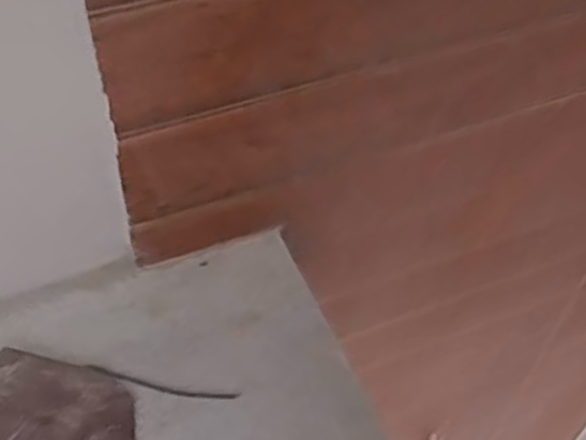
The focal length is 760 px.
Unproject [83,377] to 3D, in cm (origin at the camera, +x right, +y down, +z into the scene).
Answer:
(-13.3, 10.0, 47.8)

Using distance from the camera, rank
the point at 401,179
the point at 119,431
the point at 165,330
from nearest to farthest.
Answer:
the point at 119,431 → the point at 165,330 → the point at 401,179

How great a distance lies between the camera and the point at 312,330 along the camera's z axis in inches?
20.22

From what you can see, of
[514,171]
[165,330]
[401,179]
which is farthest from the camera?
[514,171]

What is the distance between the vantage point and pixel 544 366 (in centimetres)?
132.8

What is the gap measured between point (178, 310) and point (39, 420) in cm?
11.5

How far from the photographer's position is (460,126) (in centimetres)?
58.0

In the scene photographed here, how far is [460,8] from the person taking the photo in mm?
484

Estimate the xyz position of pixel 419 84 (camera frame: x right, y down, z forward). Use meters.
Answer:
(0.085, -0.092, 0.523)

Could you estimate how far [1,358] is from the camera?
47.7cm

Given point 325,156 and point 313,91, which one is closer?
point 313,91

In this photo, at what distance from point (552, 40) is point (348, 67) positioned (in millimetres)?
171

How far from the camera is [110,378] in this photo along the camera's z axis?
48.1cm

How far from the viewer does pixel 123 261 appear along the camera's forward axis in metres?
0.541

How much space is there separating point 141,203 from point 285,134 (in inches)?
4.05

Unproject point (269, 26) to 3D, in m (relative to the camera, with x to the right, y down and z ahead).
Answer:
(-0.013, -0.107, 0.427)

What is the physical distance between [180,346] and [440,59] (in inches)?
10.10

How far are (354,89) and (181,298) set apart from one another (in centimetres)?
18.3

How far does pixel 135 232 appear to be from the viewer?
50.9cm

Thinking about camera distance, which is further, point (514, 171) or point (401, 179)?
point (514, 171)

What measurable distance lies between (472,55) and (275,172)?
156mm

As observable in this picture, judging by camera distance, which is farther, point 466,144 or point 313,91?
point 466,144

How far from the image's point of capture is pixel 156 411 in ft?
1.542
